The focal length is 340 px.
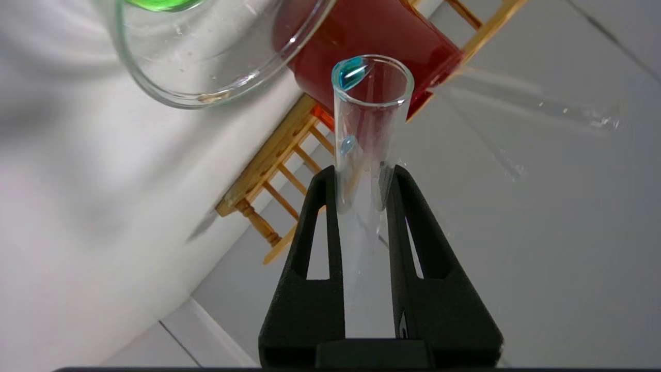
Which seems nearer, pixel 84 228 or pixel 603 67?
pixel 84 228

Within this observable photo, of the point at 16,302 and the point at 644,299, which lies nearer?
the point at 16,302

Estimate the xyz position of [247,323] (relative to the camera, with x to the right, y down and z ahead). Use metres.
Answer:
(-0.173, 0.270, 0.680)

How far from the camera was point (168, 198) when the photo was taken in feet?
0.843

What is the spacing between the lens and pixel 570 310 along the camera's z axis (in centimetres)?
48.6

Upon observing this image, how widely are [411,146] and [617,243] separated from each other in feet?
1.003

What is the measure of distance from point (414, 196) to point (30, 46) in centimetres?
13.1

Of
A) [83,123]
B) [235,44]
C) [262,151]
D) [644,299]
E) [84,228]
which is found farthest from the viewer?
[644,299]

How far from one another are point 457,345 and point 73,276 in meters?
0.261

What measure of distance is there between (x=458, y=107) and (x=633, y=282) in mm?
336

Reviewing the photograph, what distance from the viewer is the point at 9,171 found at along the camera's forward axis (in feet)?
0.418

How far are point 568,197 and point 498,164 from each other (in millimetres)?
101

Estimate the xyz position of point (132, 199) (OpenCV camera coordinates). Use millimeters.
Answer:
(-130, 6, 217)

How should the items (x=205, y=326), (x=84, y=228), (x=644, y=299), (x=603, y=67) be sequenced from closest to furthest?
1. (x=84, y=228)
2. (x=603, y=67)
3. (x=644, y=299)
4. (x=205, y=326)

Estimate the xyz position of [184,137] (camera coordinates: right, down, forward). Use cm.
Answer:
(-9.3, -3.3, 21.0)

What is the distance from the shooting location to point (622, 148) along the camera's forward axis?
42.8cm

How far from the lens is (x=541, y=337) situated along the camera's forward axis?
0.506 meters

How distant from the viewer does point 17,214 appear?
147 mm

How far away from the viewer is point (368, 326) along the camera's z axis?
1.947 ft

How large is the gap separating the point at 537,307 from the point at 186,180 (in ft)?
1.700

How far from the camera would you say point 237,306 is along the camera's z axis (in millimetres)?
678

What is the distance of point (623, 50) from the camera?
408 millimetres

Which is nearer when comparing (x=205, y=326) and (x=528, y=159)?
(x=528, y=159)
